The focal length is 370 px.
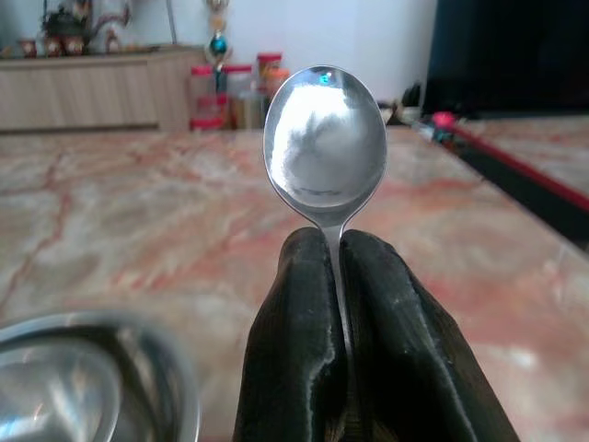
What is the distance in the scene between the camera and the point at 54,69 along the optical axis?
91.3 cm

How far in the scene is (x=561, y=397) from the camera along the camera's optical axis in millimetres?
218

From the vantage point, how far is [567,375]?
232 millimetres

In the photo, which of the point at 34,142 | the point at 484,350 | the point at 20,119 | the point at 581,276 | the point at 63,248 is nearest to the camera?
the point at 484,350

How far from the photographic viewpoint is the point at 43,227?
0.44 meters

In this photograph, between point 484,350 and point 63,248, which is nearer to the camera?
point 484,350

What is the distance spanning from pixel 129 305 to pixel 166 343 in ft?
0.38

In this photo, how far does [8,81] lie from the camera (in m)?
0.93

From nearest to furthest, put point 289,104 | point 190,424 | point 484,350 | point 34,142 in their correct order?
point 289,104 → point 190,424 → point 484,350 → point 34,142

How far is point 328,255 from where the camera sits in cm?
8.1

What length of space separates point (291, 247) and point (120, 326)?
0.582ft

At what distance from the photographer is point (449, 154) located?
2.177ft

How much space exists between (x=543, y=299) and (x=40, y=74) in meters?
1.13

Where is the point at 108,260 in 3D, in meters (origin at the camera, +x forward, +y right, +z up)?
(0.372, -0.190, -0.043)

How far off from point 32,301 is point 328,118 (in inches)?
12.74

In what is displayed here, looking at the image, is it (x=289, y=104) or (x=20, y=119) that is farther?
(x=20, y=119)

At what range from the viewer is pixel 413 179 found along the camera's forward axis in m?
0.55

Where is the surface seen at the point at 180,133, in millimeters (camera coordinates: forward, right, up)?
(837, -261, 191)

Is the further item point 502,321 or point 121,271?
point 121,271

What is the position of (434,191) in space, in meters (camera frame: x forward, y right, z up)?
(0.503, 0.191, 0.037)

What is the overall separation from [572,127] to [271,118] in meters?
0.96

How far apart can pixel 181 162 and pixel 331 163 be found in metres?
0.59

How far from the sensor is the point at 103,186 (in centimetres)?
56.4
